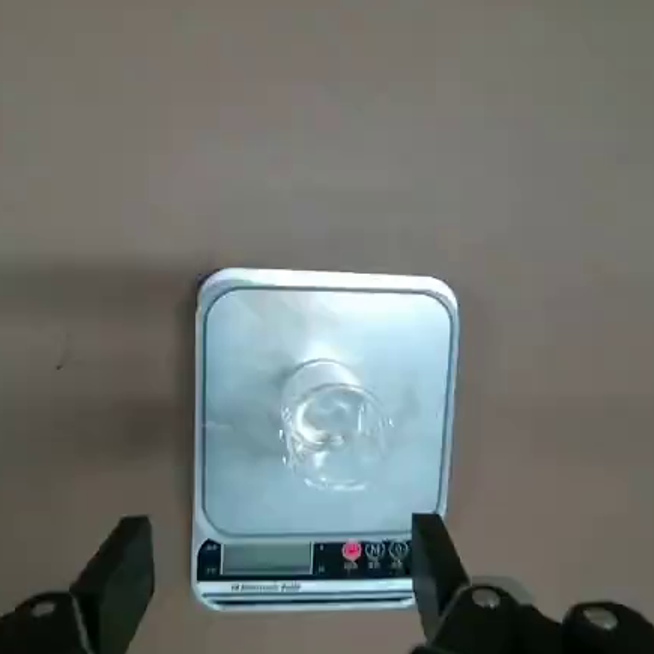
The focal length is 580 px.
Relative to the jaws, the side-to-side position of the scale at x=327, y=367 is 0.5 inches right.
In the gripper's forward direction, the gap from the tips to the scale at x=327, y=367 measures 6.3 inches.
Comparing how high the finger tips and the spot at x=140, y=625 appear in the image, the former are higher.
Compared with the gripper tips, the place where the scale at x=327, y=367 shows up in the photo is higher.
